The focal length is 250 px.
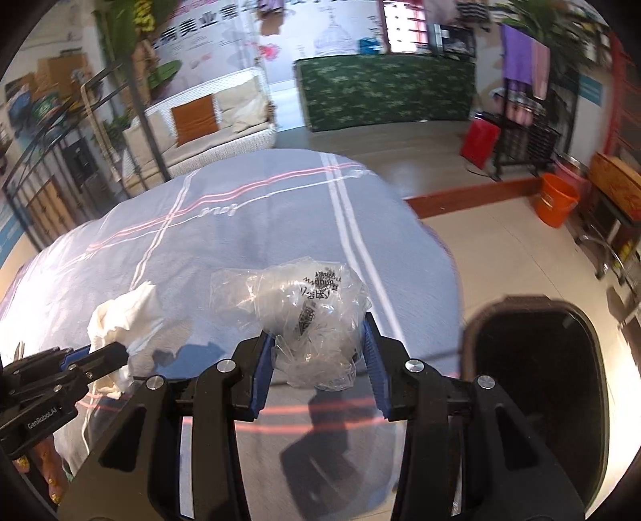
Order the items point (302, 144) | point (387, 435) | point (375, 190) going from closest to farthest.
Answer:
point (387, 435), point (375, 190), point (302, 144)

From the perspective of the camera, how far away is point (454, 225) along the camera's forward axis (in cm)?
115.4

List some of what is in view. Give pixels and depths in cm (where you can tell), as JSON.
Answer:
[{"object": "dark open bin", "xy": [537, 369]}, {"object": "crumpled clear plastic wrapper", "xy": [305, 305]}, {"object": "red stool", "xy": [479, 138], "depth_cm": 122.2}, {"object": "orange bucket", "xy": [555, 198]}]

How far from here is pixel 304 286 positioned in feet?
0.323

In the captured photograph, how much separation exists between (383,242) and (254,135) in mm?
1280

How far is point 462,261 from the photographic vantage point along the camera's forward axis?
98.8cm

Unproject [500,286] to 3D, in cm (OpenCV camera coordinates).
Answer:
(76.6, 11.4, 85.5)

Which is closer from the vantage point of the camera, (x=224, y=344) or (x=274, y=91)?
(x=224, y=344)

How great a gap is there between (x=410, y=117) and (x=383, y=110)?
0.296 meters

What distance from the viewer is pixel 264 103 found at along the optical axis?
4.123 feet

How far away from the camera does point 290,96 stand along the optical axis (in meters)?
2.125

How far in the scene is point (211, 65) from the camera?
168.2 cm

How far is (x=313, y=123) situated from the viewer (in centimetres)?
201.3

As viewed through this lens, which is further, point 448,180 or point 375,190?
point 448,180

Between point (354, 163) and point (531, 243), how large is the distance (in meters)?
1.229

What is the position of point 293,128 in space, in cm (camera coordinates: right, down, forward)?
(-31.6, -140.5, 235.7)

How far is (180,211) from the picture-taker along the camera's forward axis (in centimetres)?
37.9

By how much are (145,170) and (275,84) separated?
5.175 ft
